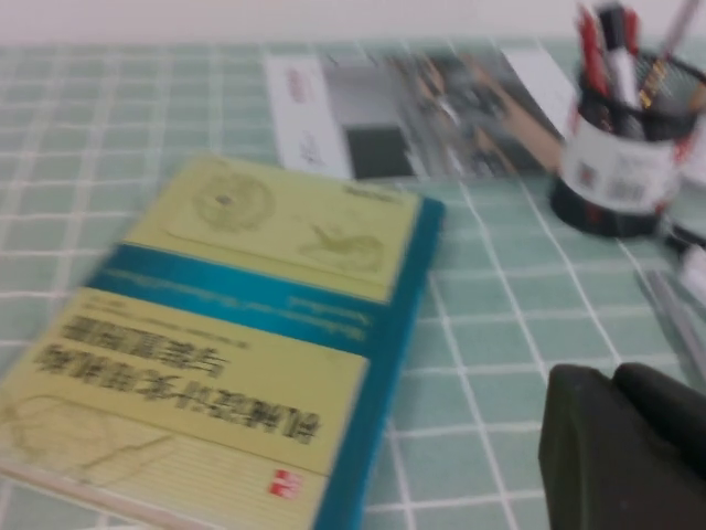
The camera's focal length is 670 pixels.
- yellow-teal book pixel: x=237, y=332
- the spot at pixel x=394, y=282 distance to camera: 43.4 cm.
